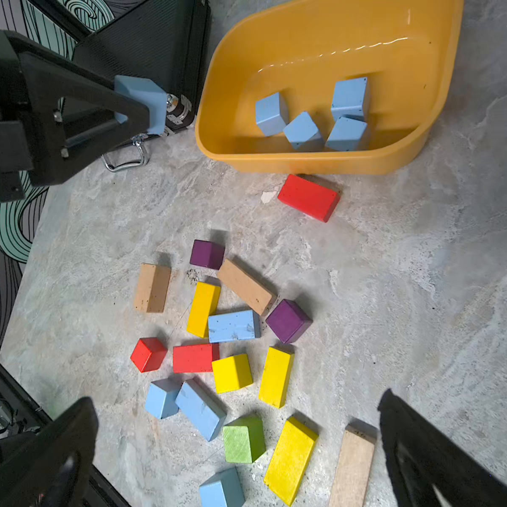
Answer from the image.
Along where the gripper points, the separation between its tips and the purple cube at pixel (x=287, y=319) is 15.6 cm.
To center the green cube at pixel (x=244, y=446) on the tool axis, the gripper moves 1.2 cm right and 19.1 cm down.
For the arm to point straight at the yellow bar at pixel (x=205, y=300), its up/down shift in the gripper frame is 11.7 cm down.
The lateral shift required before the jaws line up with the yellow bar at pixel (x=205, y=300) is 3.3 cm left.
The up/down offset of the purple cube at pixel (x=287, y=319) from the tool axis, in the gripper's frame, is 9.0 cm down.
